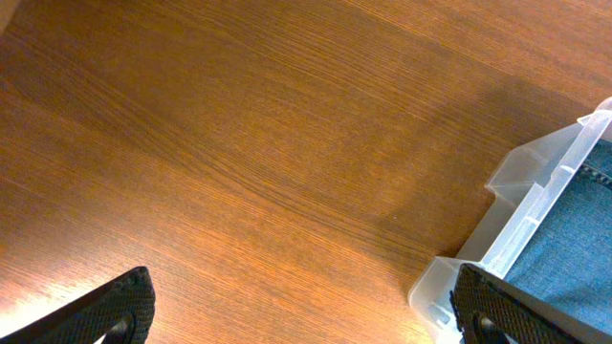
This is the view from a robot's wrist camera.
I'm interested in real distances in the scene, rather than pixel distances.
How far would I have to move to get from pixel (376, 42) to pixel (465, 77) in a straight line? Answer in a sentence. Measured point to point, pixel (376, 42) and pixel (465, 77) are 12.0 cm apart.
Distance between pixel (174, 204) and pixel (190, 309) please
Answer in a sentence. The segment joining pixel (174, 204) and pixel (190, 309) has a length of 12.4 cm.
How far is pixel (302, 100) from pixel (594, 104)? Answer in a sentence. Between pixel (302, 100) and pixel (594, 104), the distance is 36.5 cm.
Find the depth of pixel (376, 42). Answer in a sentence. Pixel (376, 42) has a depth from the camera of 39.1 cm.
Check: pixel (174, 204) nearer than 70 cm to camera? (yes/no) yes
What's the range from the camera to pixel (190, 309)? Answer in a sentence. The picture puts pixel (190, 309) at a depth of 35.9 cm.
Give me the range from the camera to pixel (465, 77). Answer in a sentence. From the lens, pixel (465, 77) is about 38.7 cm away.
